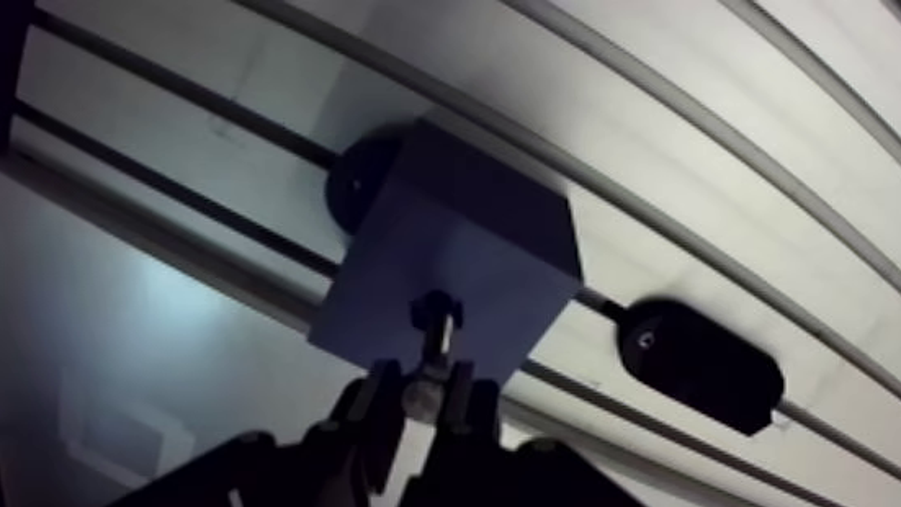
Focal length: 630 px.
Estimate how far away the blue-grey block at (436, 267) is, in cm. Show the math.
Actual size ≈ 7.4 cm
Opposite edges: (359, 227), (549, 326)
Size in the image = √((549 - 359)² + (326 - 227)²) = 214 px
Distance = focal length × actual size / size in the image = 630 × 7.4 / 214 = 21.8 cm
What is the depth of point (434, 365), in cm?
18.1
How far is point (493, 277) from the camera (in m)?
0.210
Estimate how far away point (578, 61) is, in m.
0.235
